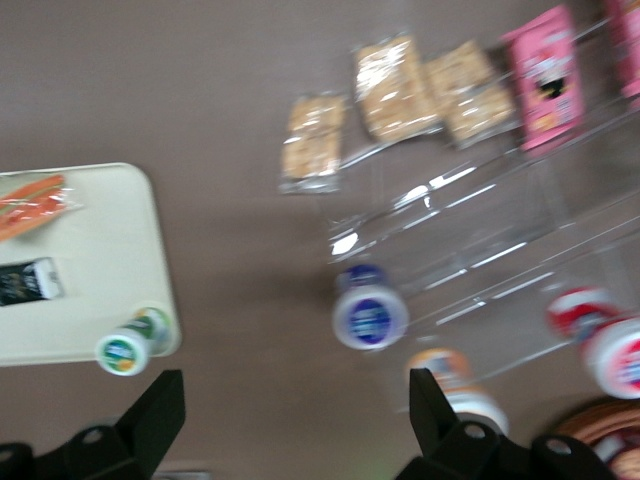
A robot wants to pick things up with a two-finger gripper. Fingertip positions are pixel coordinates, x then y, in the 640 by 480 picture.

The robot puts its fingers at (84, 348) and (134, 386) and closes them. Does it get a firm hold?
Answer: No

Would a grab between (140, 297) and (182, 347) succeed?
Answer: No

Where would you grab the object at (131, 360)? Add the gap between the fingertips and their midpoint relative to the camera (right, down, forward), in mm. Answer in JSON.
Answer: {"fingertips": [[107, 323], [156, 365]], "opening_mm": 78, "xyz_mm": [-237, 129, 473]}

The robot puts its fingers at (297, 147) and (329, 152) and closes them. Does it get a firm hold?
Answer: No

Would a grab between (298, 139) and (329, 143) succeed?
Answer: No

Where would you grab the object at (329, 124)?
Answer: [[278, 137], [349, 148]]

